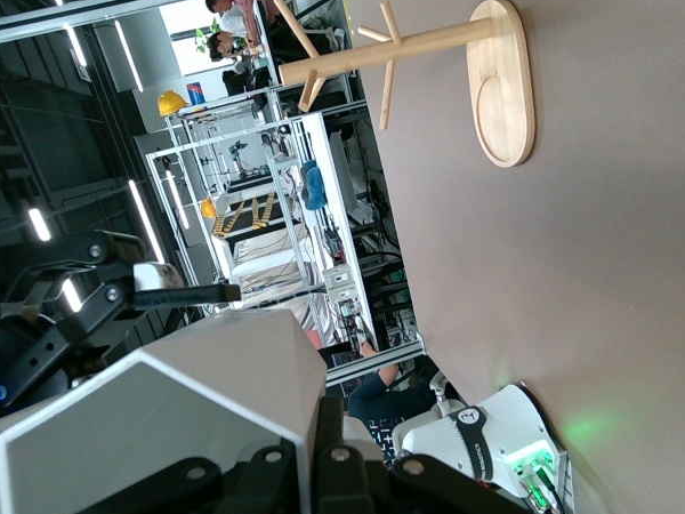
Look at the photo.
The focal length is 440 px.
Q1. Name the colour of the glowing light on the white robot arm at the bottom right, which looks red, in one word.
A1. Green

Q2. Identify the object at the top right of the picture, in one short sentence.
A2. It is a wooden stand with an oval base and several pegs.

Q3. in the picture how much farther away the surface at column 667, row 184 is than the surface at column 93, row 238
A3. 0.13 meters

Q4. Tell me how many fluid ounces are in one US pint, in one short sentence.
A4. There are 16 US fluid ounces in one US pint.

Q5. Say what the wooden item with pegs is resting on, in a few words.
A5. A plain, brownish-grey tabletop.

